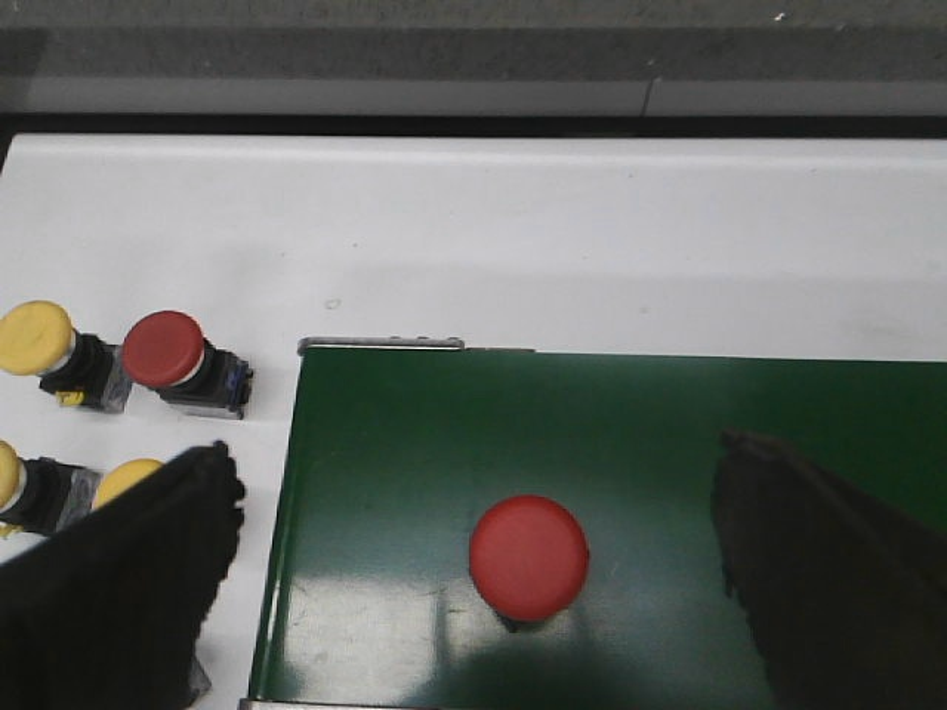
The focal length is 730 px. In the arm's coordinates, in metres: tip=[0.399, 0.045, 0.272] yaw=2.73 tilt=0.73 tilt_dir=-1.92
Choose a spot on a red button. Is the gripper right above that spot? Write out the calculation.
Red button: at (527, 540)
Where the gripper would land: (479, 576)
Offset right in the picture ≈ 0.017 m
Offset up in the picture ≈ 0.012 m
Picture right, in the arm's axes = (cos(yaw), sin(yaw)) = (cos(2.73), sin(2.73)) = (-0.916, 0.400)
Picture up, in the arm's axes = (-sin(yaw), cos(yaw)) = (-0.400, -0.916)
Move = offset right × picture right + offset up × picture up = 0.017 × (-0.916, 0.400) + 0.012 × (-0.400, -0.916) = (-0.020, -0.004) m
Target = tip + move = (0.399, 0.045) + (-0.020, -0.004) = (0.379, 0.041) m
Length of the move = √((-0.020)² + (-0.004)²) = 0.02040 m
Lined up (within 0.02 m)? 0.02040 ≥ 0.02, so no
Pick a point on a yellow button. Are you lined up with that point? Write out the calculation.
Yellow button: at (37, 326)
Where the gripper would land: (479, 576)
Offset right in the picture ≈ -0.211 m
Offset up in the picture ≈ 0.108 m
Picture right, in the arm's axes = (cos(yaw), sin(yaw)) = (cos(2.73), sin(2.73)) = (-0.916, 0.400)
Picture up, in the arm's axes = (-sin(yaw), cos(yaw)) = (-0.400, -0.916)
Move = offset right × picture right + offset up × picture up = -0.211 × (-0.916, 0.400) + 0.108 × (-0.400, -0.916) = (0.150, -0.183) m
Target = tip + move = (0.399, 0.045) + (0.150, -0.183) = (0.549, -0.138) m
Length of the move = √(0.150² + (-0.183)²) = 0.237 m
Lined up (within 0.02 m)? 0.237 ≥ 0.02, so no
